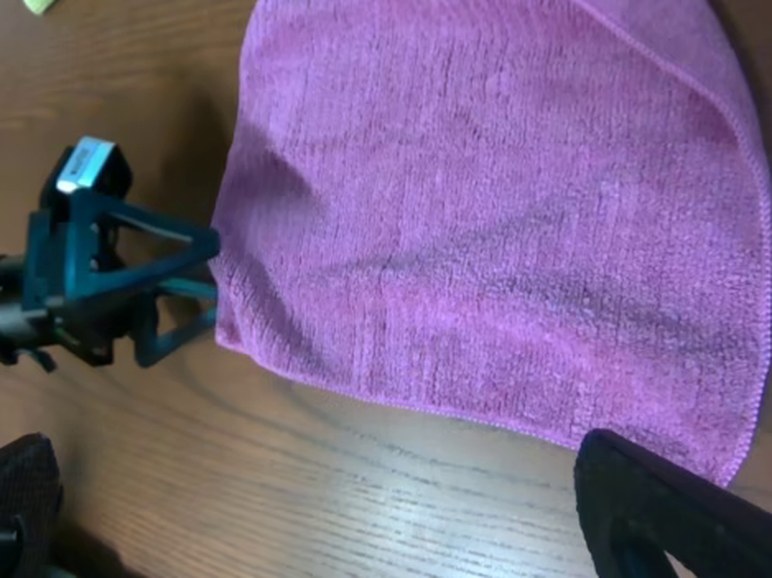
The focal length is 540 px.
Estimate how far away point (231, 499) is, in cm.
35.2
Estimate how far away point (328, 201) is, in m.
0.332
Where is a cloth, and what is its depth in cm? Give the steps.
Location: (494, 265)
Endpoints: (231, 154), (770, 245)
Apparent size = √((770 − 231)² + (245 − 154)²) = 547 px
Physical size ≈ 30.0 cm
Distance from the camera = focal length × physical size ÷ apparent size = 540 × 30.0 ÷ 547 = 29.6 cm
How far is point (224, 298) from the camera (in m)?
0.360
